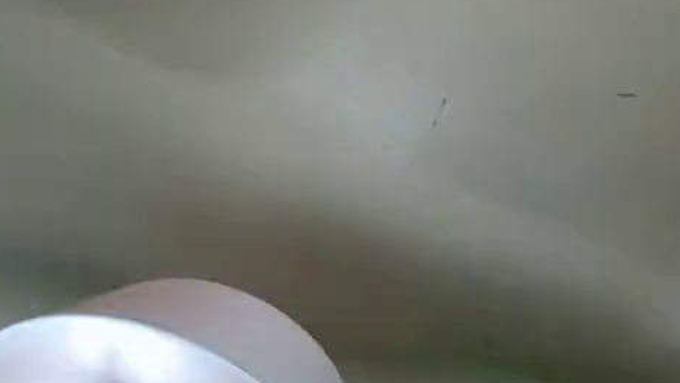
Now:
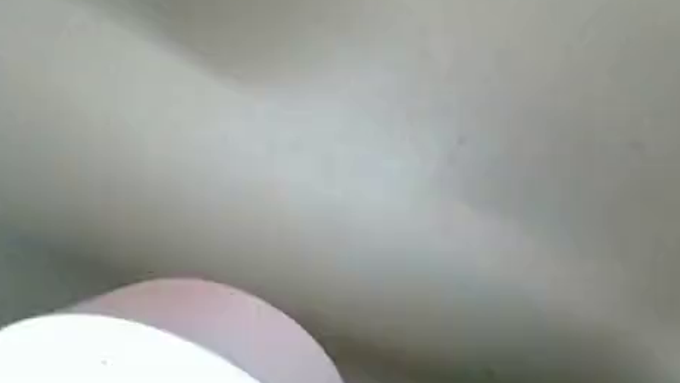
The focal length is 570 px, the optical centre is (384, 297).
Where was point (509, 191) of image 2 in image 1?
[499, 156]
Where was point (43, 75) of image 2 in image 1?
[4, 69]
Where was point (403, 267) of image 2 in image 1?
[396, 243]
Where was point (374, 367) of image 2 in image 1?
[375, 348]
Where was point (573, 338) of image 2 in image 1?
[576, 303]
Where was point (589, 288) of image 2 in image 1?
[589, 251]
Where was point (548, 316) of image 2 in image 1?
[549, 283]
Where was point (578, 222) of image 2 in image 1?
[572, 183]
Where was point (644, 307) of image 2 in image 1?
[646, 267]
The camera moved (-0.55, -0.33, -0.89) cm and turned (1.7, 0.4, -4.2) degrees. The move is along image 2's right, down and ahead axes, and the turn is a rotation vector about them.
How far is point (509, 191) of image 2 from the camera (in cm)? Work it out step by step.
In image 1: (499, 156)
Lens distortion: small
With the camera's turn undone = (499, 156) rotated by (-1.7, -0.4, 4.2) degrees = (503, 183)
Shift in y = 183 - 191 = -8 px, too small to triangulate
Estimated depth ≈ 34.4 cm
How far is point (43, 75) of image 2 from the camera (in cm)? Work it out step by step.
In image 1: (4, 69)
Lens distortion: small
With the camera's turn undone = (4, 69) rotated by (-1.7, -0.4, 4.2) degrees = (20, 60)
Shift in x = 20 - 43 = -23 px
Pixels from centre = 20 - 384 = -364 px
Depth = (focal length * move right - pixels from centre * move ahead) / shift = (570 * (-0.55) - (-364) * (-0.89)) / (-23) = (-313.5 - 323.96) / (-23) = -637.46 / (-23) = 27.7 cm
